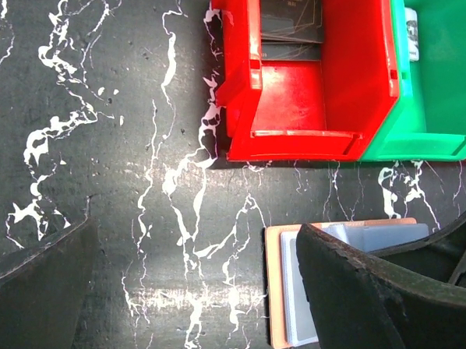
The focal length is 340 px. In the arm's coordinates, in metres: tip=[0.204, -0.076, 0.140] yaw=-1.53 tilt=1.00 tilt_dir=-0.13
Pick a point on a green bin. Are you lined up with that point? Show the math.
Green bin: at (460, 114)
Going straight down, the gripper lands at: (154, 224)
Gap right in the image ≈ 0.281 m
Gap up in the image ≈ 0.106 m
Image right, in the arm's axes = (cos(yaw), sin(yaw)) = (cos(-1.53), sin(-1.53)) = (0.041, -0.999)
Image up, in the arm's axes = (-sin(yaw), cos(yaw)) = (0.999, 0.041)
Move = gap right · image right + gap up · image up = 0.281 · (0.041, -0.999) + 0.106 · (0.999, 0.041) = (0.117, -0.276) m
Target = tip + move = (0.204, -0.076) + (0.117, -0.276) = (0.321, -0.352) m
Length of the move = √(0.117² + (-0.276)²) = 0.300 m
Lined up (within 0.02 m)? 0.300 ≥ 0.02, so no
